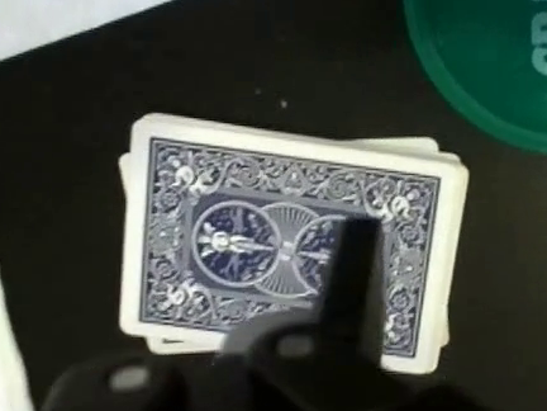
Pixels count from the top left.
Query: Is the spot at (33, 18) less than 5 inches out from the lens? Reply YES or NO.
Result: NO
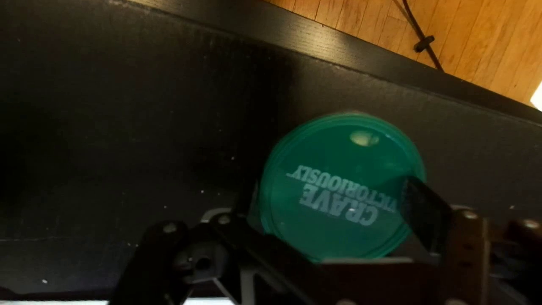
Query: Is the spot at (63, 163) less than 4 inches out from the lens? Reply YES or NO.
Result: NO
